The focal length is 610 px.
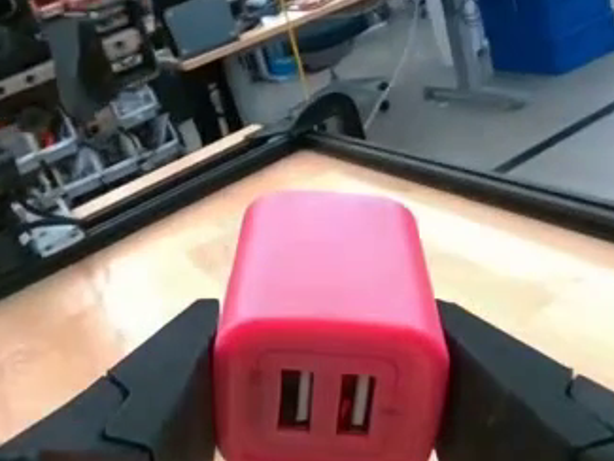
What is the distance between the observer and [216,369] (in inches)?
3.30

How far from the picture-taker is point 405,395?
3.31 inches

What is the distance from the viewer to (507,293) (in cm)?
40.2

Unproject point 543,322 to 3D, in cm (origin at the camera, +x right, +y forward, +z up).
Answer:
(13.6, 36.9, -5.3)

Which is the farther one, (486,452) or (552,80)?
(552,80)

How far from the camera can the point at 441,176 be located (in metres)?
0.55

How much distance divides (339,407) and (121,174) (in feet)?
7.66

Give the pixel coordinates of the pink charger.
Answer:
[331, 335]

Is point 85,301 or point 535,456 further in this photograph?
point 85,301

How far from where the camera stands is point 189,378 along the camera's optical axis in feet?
0.24

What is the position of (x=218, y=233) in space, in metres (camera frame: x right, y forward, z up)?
(-0.090, 0.612, -0.003)

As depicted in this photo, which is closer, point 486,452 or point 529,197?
point 486,452

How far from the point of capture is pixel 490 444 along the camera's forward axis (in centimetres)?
7.9

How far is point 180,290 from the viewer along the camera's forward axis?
1.739ft

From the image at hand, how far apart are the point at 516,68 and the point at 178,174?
3.09 meters

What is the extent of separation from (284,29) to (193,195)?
1783mm

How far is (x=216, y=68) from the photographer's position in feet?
8.67

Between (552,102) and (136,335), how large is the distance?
291.5cm
